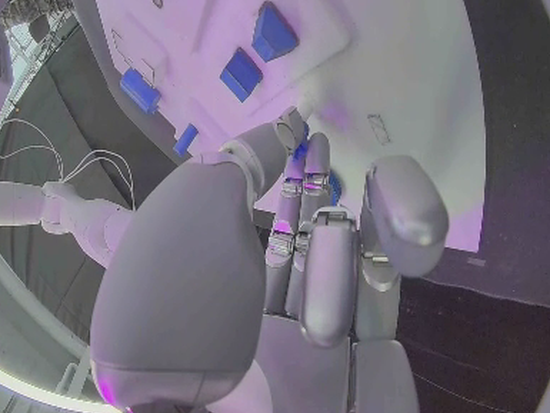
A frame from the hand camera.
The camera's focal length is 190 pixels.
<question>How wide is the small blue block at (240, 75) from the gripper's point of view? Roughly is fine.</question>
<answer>2 centimeters.</answer>
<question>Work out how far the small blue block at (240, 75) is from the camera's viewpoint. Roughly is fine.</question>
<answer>11 centimeters.</answer>
